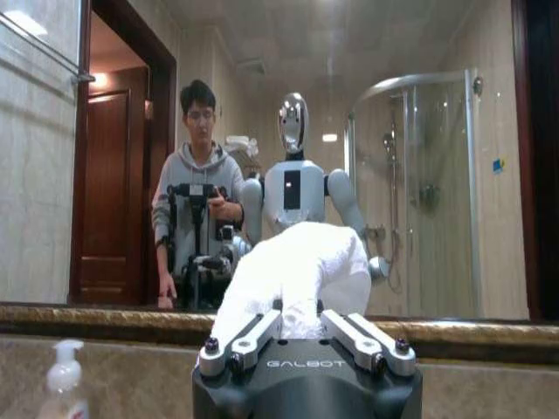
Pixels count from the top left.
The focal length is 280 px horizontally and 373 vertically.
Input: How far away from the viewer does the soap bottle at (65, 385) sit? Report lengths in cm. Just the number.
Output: 36.1
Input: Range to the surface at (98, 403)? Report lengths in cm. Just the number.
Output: 42.5
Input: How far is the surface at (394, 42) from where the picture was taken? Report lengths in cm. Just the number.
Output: 202.6
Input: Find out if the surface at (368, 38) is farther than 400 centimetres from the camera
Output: no
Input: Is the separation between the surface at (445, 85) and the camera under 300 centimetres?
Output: yes
